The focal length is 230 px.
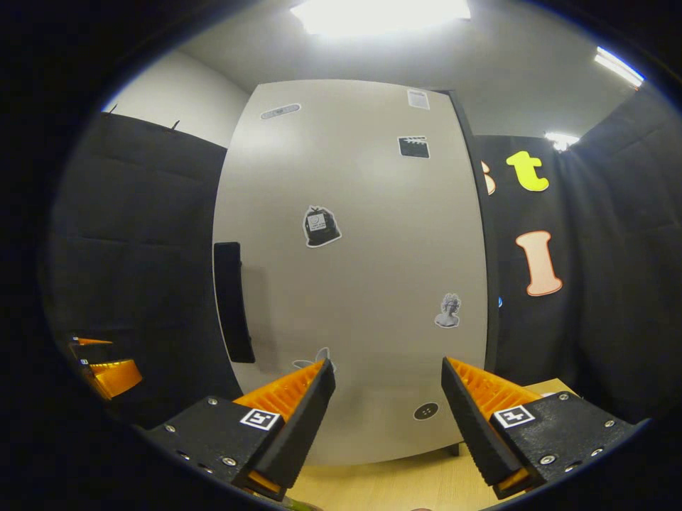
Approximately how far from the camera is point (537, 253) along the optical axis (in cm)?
64.4

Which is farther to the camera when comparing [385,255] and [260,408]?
[385,255]

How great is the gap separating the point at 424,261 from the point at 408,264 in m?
0.02

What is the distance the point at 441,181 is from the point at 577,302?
907 mm

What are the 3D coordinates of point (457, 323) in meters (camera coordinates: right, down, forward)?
(0.147, 0.102, 0.254)

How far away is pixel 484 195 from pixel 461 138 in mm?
126

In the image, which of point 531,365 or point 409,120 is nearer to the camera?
point 409,120

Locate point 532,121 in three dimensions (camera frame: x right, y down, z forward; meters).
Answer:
(1.127, -1.012, 0.786)

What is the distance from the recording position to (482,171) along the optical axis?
284 mm

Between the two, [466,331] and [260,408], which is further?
[466,331]

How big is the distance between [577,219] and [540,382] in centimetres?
84.1

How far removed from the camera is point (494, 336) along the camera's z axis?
0.26 metres

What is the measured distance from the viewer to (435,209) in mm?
268

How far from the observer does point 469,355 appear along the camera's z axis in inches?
9.88

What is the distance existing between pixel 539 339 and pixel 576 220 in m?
0.64

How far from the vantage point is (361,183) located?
26.0 centimetres

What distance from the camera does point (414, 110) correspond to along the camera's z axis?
29.2cm

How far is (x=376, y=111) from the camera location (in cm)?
28.1

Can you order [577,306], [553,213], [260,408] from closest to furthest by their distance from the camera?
[260,408] < [577,306] < [553,213]

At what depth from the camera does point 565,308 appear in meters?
0.54

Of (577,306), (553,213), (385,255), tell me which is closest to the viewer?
(385,255)

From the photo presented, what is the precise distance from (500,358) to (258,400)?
865 millimetres

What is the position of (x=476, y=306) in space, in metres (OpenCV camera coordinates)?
(0.179, 0.079, 0.259)
